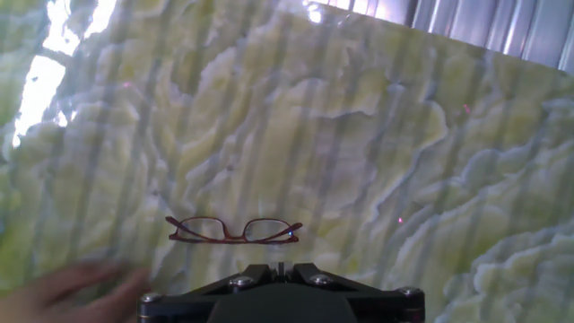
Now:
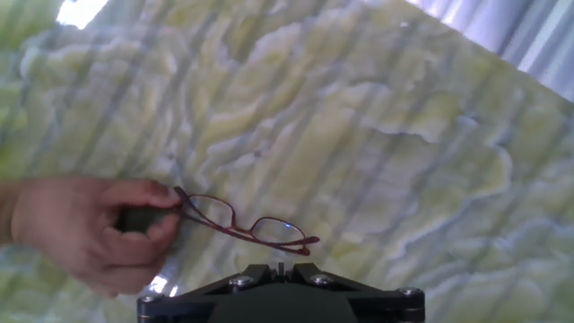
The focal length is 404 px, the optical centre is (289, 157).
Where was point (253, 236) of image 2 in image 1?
[246, 239]
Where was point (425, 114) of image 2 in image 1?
[360, 92]
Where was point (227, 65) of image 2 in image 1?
[181, 100]
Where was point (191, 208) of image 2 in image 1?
[186, 232]
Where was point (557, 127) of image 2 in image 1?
[472, 71]
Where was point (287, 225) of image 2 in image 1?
[273, 221]
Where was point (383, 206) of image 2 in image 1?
[349, 180]
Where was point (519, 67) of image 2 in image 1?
[429, 30]
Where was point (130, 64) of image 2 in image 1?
[97, 122]
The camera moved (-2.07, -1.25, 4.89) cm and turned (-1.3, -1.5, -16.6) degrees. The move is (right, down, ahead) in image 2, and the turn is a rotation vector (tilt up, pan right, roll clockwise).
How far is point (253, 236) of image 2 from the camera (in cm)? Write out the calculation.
Match in image 1: (246, 239)
Lens distortion: small
Corrected for the turn = (246, 239) rotated by (1.3, 1.5, 16.6) degrees = (237, 215)
Shift in y = 215 - 236 = -21 px
Pixels from centre = 215 - 157 = 58 px
Depth = (focal length * move down - pixels from centre * move ahead) / shift = (404 * (-1.25) - 58 * 4.89) / (-21) = (-505 - 283.62) / (-21) = -788.62 / (-21) = 37.6 cm
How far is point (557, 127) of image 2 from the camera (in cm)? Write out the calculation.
Match in image 1: (472, 71)
Lens distortion: small
Corrected for the turn = (472, 71) rotated by (1.3, 1.5, 16.6) degrees = (504, 119)
Shift in x = 504 - 557 = -53 px
Pixels from centre = 504 - 289 = 215 px
Depth = (focal length * move right - pixels from centre * move ahead) / shift = (404 * (-2.07) - 215 * 4.89) / (-53) = (-836.28 - 1051.35) / (-53) = -1887.63 / (-53) = 35.6 cm
